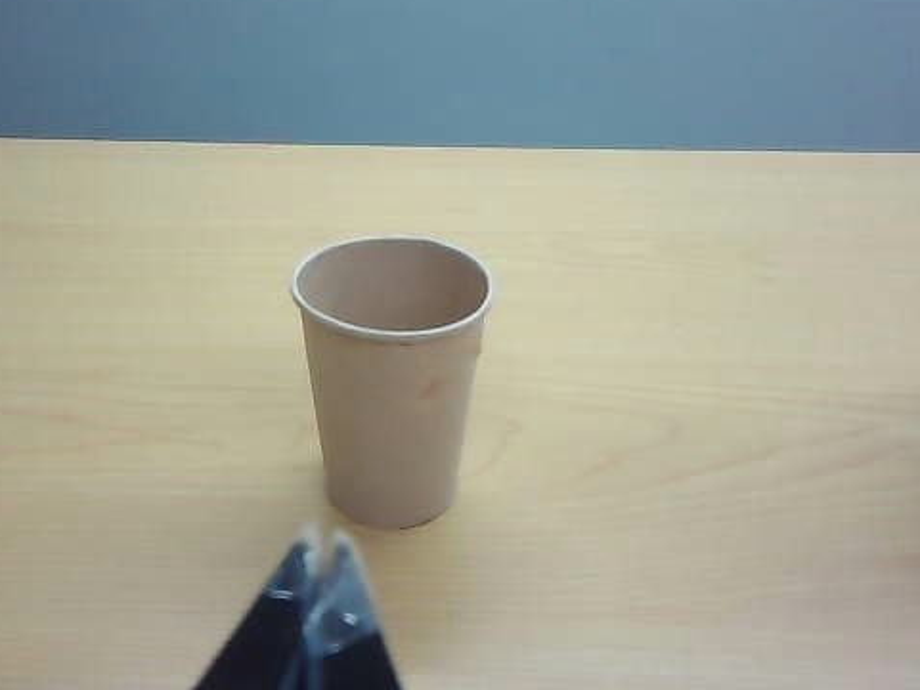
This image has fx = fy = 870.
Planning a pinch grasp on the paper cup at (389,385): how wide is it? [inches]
2.3 inches
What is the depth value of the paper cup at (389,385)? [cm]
28.9 centimeters
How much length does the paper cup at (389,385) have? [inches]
4.4 inches
